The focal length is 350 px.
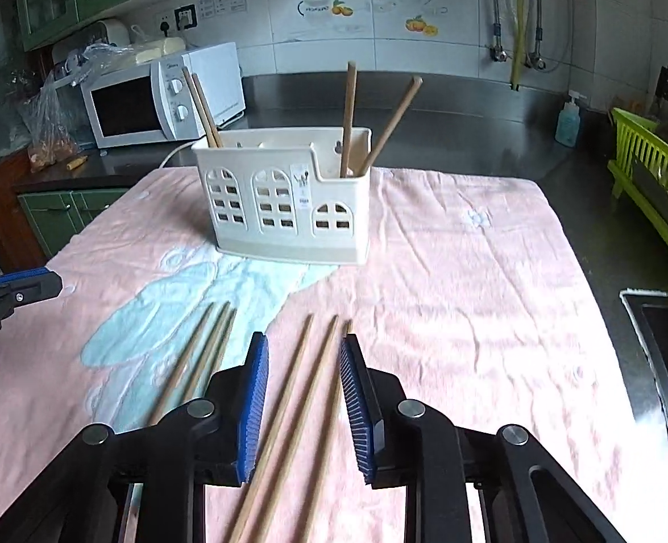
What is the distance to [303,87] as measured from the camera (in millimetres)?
1024

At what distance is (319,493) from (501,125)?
103.9cm

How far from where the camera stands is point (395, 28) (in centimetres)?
86.5

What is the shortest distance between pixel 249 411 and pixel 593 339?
0.37 metres

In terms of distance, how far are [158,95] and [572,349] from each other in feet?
3.24

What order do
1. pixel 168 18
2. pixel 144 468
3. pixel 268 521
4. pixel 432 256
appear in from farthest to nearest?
1. pixel 168 18
2. pixel 432 256
3. pixel 268 521
4. pixel 144 468

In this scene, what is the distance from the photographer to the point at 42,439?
21.9 cm

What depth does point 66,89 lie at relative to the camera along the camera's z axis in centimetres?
84.9

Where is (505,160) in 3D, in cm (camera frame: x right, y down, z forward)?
(38.4, -23.8, 68.3)

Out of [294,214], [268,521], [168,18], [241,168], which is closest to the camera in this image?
[268,521]

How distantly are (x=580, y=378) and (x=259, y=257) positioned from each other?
38.3 cm

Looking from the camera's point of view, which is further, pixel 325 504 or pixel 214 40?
pixel 214 40

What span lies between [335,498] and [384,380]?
17.5 cm

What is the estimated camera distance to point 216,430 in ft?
0.24

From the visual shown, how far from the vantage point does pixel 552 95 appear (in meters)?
0.86

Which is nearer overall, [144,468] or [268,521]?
[144,468]

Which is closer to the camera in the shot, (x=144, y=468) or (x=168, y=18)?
(x=144, y=468)

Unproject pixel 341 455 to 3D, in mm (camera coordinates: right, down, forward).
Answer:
(8, 139, 238)

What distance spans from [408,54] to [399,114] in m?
0.86

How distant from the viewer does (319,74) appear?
3.245ft

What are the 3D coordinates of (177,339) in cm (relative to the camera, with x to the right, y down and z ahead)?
(-15.8, 7.1, 32.7)

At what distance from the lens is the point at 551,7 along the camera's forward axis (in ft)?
2.21

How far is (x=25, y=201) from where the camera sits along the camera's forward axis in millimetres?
881
